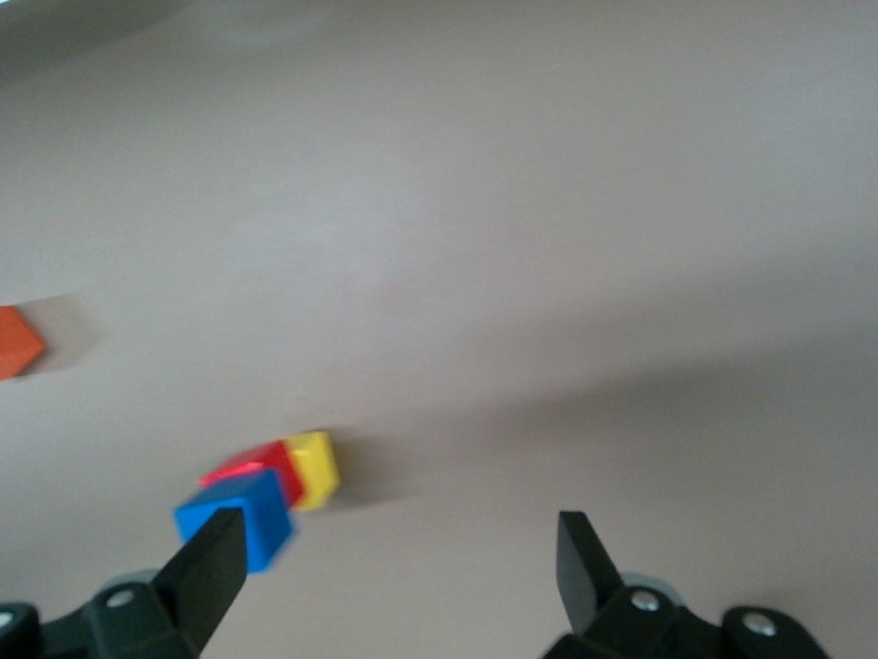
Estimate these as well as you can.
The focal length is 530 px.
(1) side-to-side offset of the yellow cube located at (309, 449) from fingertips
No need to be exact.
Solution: 0.09 meters left
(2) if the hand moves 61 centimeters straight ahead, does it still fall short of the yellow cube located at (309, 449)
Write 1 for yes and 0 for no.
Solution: 0
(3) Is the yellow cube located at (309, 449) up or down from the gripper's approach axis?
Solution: Down
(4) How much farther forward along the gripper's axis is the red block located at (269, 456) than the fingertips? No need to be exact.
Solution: 0.23 meters
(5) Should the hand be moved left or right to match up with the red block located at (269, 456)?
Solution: Left
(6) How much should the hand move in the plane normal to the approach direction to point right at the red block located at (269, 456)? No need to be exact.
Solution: 0.12 meters left, 0.06 meters down
